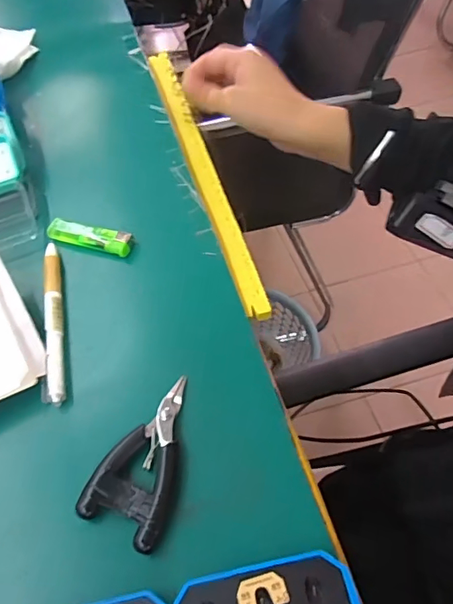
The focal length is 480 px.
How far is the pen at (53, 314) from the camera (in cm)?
34.6
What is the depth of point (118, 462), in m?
0.274
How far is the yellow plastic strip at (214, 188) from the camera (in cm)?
42.8
